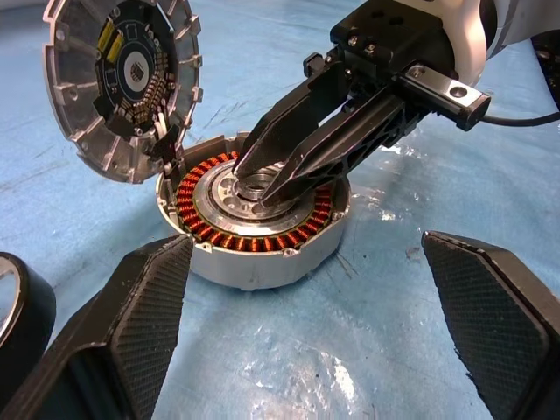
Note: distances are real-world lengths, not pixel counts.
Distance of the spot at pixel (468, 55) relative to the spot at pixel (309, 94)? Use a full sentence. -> The distance separating the spot at pixel (309, 94) and the spot at pixel (468, 55) is roughly 7.2 cm.
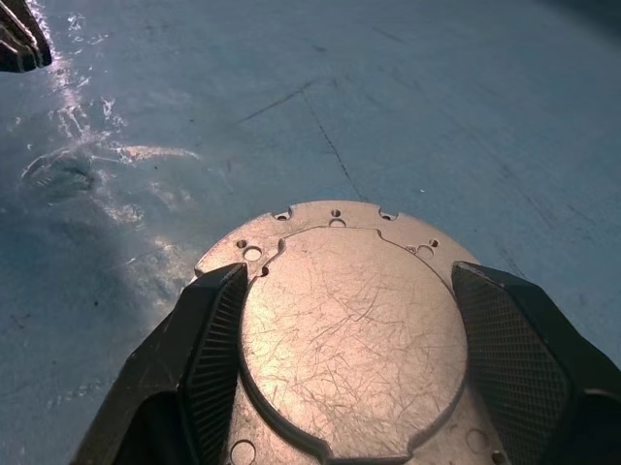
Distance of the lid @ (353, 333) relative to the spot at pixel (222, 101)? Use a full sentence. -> The distance separating the spot at pixel (222, 101) and the lid @ (353, 333) is roughly 16.3 cm.
